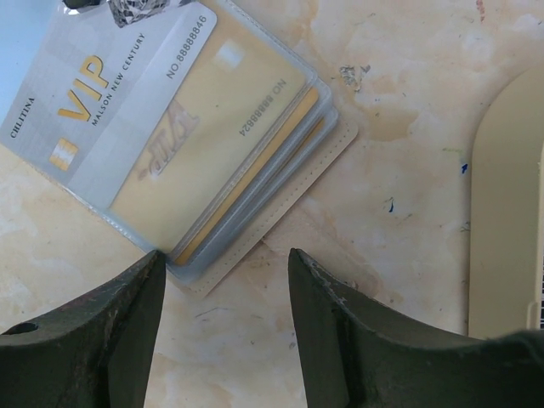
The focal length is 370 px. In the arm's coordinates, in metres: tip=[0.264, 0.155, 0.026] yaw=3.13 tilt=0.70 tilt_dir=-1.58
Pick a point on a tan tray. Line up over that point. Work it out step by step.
Tan tray: pixel (520, 122)
Where the gripper would land: (227, 252)
Error right in the picture: about 0.100 m
Error up in the picture: about 0.053 m
Picture right, in the arm's axes = (cos(yaw), sin(yaw)) = (cos(3.13), sin(3.13)) = (-1.000, 0.012)
Picture up, in the arm's axes = (-sin(yaw), cos(yaw)) = (-0.012, -1.000)
Move = error right * picture right + error up * picture up = 0.100 * (-1.000, 0.012) + 0.053 * (-0.012, -1.000) = (-0.101, -0.052) m
New position = tip + move = (0.264, 0.155) + (-0.101, -0.052) = (0.163, 0.103) m
Distance to move = sqrt((-0.101)^2 + (-0.052)^2) = 0.114 m
Lined up to begin with (within 0.02 m)? 0.114 >= 0.02, so no
